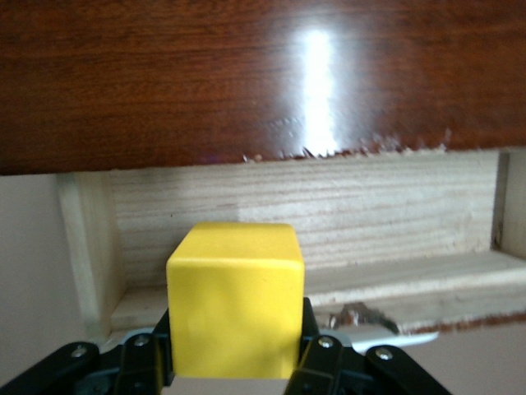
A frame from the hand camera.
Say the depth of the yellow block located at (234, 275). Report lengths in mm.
116 millimetres
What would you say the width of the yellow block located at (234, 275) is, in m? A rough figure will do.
0.05 metres
